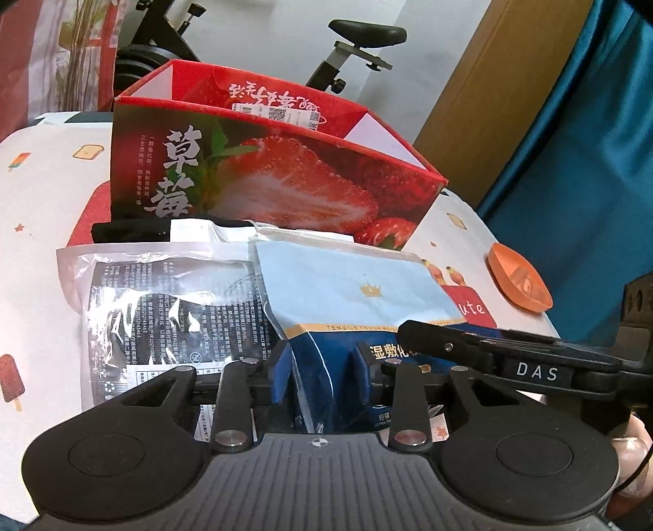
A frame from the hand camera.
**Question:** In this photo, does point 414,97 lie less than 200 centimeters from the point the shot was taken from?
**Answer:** Yes.

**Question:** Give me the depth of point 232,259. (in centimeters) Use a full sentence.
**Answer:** In this image, the depth of point 232,259 is roughly 19.2 centimeters.

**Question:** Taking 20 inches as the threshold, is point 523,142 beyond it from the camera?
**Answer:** Yes.

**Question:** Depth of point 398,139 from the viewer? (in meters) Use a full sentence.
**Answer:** The camera sees point 398,139 at a depth of 0.344 meters.

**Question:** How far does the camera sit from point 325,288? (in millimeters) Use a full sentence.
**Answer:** The range from the camera to point 325,288 is 185 millimeters.

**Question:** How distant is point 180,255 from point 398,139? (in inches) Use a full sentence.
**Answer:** Point 398,139 and point 180,255 sit about 11.5 inches from each other.

